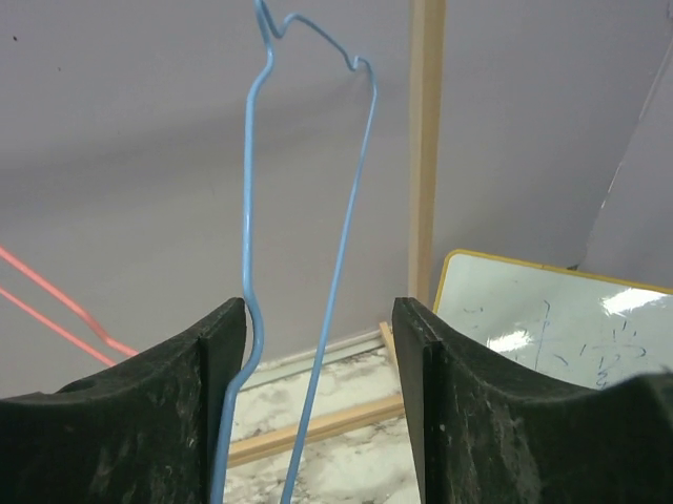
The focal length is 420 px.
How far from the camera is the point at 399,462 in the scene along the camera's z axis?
52.8 cm

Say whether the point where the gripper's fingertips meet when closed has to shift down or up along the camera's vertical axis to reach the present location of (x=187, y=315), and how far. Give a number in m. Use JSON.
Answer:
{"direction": "down", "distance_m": 0.064}

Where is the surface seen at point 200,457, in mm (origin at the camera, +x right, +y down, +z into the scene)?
(-32, 47, 95)

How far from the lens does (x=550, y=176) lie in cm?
55.8

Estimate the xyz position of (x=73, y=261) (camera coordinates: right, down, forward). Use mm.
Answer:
(-290, 9, 447)

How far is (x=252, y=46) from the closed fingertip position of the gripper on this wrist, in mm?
295

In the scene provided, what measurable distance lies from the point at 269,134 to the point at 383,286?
0.973ft

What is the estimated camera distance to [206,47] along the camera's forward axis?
34.7 cm

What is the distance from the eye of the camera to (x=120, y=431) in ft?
0.199

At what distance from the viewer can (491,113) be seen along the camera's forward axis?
1.528ft

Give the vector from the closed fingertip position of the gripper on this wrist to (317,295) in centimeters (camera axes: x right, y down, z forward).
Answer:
(-2.4, 4.1, 44.2)

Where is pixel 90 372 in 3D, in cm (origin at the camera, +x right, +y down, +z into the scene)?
(-34.7, 16.6, 57.5)

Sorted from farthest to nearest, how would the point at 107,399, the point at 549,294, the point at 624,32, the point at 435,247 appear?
the point at 435,247 > the point at 549,294 > the point at 624,32 > the point at 107,399

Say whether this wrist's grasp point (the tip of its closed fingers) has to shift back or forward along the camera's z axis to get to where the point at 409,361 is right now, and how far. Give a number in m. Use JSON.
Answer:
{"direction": "back", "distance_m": 0.028}

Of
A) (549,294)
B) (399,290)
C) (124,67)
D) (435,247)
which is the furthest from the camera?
(399,290)

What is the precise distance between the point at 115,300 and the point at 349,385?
338 mm

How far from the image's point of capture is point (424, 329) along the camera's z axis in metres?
0.110

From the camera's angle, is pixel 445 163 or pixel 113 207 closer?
pixel 113 207

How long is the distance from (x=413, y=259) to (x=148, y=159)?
0.268 m

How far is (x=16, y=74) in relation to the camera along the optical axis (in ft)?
1.058

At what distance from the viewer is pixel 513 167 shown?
1.737 feet

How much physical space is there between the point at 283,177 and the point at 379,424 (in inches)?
14.02

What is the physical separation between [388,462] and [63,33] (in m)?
0.561

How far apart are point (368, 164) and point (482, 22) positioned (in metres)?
0.176

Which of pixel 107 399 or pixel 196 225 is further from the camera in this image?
pixel 196 225

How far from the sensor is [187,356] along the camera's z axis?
0.299 feet

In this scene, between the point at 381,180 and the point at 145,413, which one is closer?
the point at 145,413
